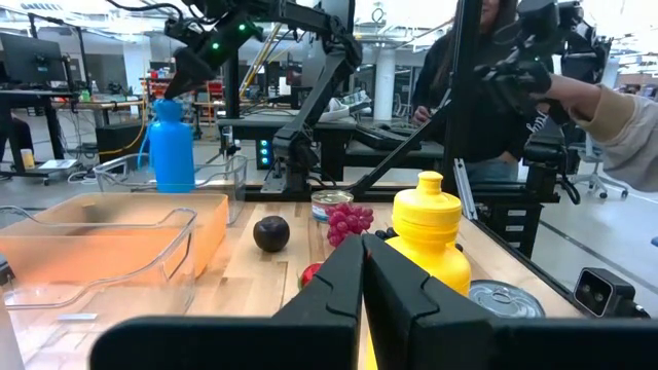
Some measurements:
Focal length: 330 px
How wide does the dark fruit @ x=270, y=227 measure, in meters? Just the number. 0.056
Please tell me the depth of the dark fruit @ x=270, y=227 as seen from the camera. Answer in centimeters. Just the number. 52.3
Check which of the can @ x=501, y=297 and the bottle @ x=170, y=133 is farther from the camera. bottle
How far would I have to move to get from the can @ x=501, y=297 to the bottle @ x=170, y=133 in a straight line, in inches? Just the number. 24.3
